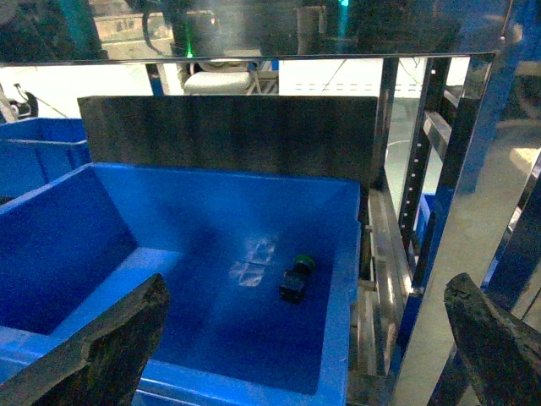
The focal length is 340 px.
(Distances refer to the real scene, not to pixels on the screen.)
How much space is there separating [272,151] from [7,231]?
0.385 metres

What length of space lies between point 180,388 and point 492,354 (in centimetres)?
20.3

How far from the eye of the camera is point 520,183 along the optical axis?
19.3 centimetres

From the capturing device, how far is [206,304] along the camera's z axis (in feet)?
1.702

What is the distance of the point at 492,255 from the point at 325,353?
0.131 m

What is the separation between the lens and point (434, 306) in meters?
0.268

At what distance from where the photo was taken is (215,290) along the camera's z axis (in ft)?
1.781

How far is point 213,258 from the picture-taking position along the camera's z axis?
24.17 inches

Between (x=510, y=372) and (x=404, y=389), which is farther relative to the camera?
(x=404, y=389)

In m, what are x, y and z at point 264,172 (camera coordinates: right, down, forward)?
(-0.021, -0.058, 0.535)

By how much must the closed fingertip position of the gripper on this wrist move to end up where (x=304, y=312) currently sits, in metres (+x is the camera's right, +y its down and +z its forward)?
(0.030, 0.127, 0.393)

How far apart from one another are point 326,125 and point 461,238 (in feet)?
0.977

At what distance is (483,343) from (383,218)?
0.707m

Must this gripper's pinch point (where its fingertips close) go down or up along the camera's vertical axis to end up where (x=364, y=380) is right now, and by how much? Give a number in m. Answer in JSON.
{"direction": "down", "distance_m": 0.185}

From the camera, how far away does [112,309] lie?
8.1 centimetres

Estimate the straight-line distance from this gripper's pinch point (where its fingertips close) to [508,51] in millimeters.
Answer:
152

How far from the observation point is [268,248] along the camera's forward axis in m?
0.576

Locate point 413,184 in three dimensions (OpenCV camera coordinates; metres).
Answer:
(0.397, -0.073, 0.989)

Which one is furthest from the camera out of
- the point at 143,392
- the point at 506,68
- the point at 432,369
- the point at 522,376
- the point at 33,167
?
the point at 33,167

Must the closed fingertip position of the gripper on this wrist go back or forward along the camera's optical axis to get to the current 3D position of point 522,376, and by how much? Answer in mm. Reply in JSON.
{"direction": "back", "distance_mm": 29}

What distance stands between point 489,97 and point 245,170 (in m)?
0.403

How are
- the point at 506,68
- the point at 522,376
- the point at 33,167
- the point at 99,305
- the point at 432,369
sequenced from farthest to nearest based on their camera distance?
the point at 33,167 > the point at 99,305 > the point at 432,369 > the point at 506,68 > the point at 522,376

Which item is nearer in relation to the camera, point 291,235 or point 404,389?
point 404,389

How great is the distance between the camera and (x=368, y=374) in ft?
1.376

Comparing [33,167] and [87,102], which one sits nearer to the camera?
[87,102]

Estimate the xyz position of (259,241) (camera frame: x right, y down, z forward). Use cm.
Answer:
(-3.2, 5.4, 57.5)

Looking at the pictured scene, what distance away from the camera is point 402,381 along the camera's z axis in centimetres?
34.2
